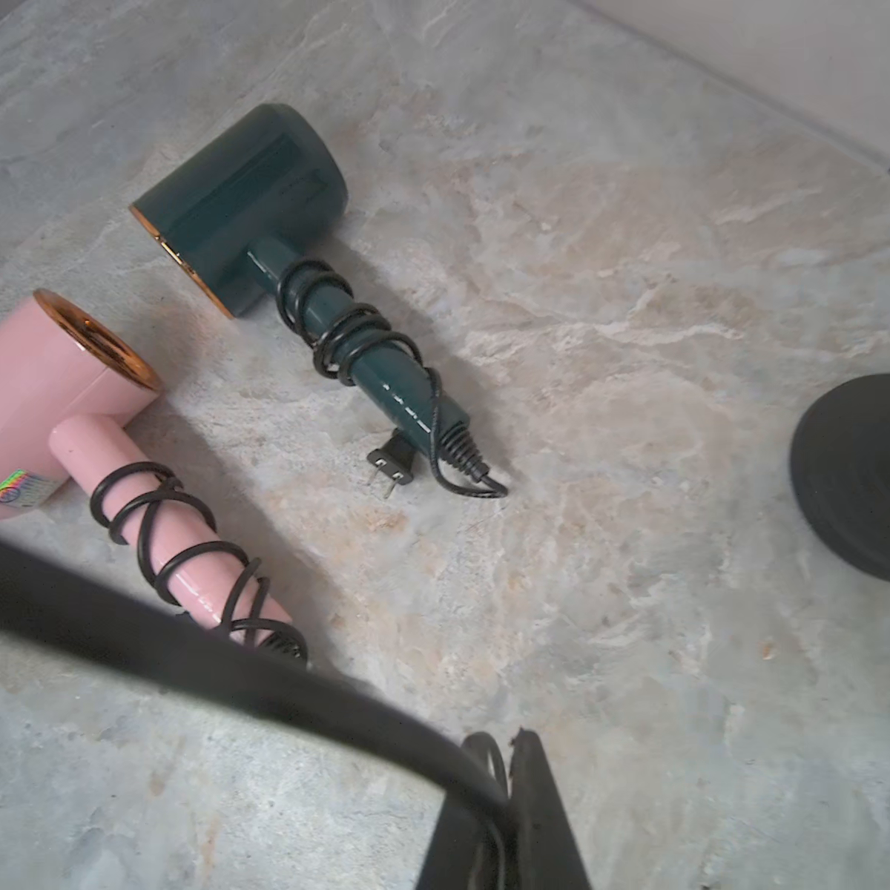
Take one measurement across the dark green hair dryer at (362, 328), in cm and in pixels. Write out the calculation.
Real size ~ 26.7 cm
Endpoints: (203, 149), (507, 493)
Size in pixels = sqrt((507 - 203)**2 + (493 - 149)**2) = 459 px
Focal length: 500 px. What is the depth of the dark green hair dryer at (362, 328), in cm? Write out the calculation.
Distance = focal length * real size / size in pixels = 500 * 26.7 / 459 = 29.1 cm
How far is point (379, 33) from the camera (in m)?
0.420
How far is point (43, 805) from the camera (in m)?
0.274
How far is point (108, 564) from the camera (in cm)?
30.8
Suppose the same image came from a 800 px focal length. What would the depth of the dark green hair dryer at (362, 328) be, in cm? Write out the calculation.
Distance = focal length * real size / size in pixels = 800 * 26.7 / 459 = 46.5 cm
